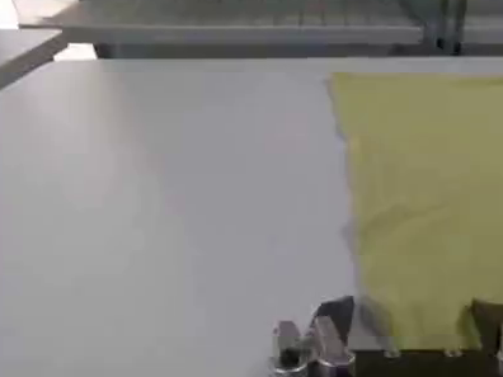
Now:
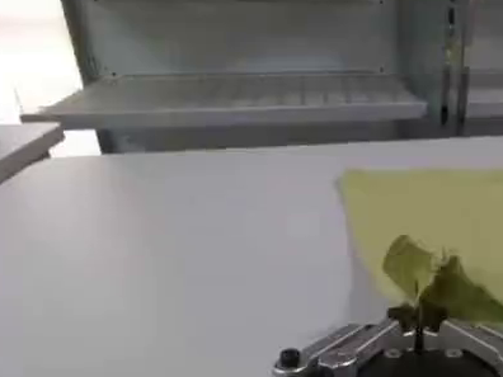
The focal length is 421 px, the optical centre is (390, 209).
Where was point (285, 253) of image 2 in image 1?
[276, 146]
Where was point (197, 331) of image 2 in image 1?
[201, 199]
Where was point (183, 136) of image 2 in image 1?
[182, 56]
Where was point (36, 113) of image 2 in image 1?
[34, 23]
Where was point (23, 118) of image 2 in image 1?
[21, 26]
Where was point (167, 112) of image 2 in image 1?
[165, 28]
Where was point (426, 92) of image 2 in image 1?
[424, 17]
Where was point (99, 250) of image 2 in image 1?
[113, 138]
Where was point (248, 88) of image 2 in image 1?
[246, 7]
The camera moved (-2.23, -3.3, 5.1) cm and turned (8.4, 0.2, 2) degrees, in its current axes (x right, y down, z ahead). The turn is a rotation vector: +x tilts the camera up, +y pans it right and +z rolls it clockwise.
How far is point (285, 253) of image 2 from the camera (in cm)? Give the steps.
Same point in image 1: (276, 146)
Lens distortion: small
With the camera's turn undone = (276, 146) rotated by (-8.4, -0.2, -2) degrees = (275, 212)
Disparity in y = 212 - 253 = -41 px
Pixels from centre = 212 - 209 = 3 px
Depth = (focal length · move down - pixels from centre · move ahead) / disparity = (421 · (-3.3) - 3 · 5.1) / (-41) = (-1389.3 - 15.3) / (-41) = -1404.6 / (-41) = 34.3 cm
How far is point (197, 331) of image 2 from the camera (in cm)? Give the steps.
Same point in image 1: (201, 199)
Lens distortion: small
With the camera's turn undone = (201, 199) rotated by (-8.4, -0.2, -2) degrees = (198, 268)
Disparity in y = 268 - 331 = -63 px
Pixels from centre = 268 - 209 = 59 px
Depth = (focal length · move down - pixels from centre · move ahead) / disparity = (421 · (-3.3) - 59 · 5.1) / (-63) = (-1389.3 - 300.9) / (-63) = -1690.2 / (-63) = 26.8 cm
